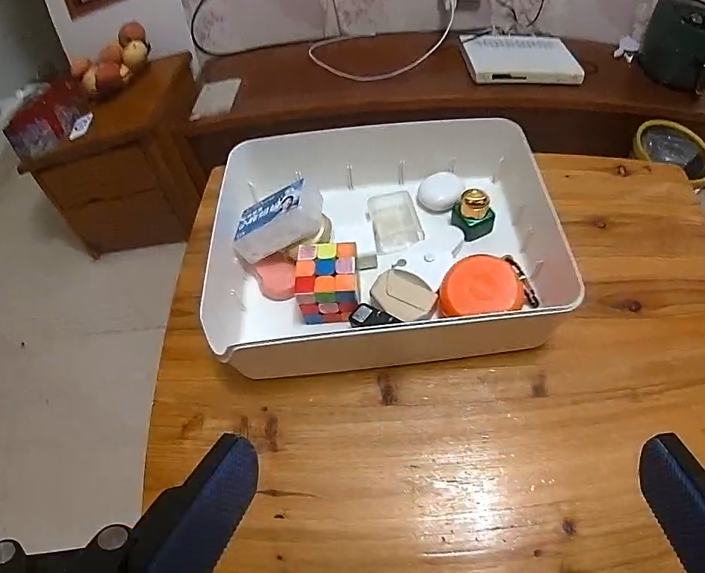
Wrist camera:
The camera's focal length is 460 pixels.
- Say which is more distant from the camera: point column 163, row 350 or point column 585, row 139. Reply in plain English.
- That would be point column 585, row 139.
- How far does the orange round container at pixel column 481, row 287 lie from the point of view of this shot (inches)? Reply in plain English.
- Its depth is about 15.3 in.
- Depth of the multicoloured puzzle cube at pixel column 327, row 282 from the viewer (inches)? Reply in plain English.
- It's roughly 15.6 in from the lens.
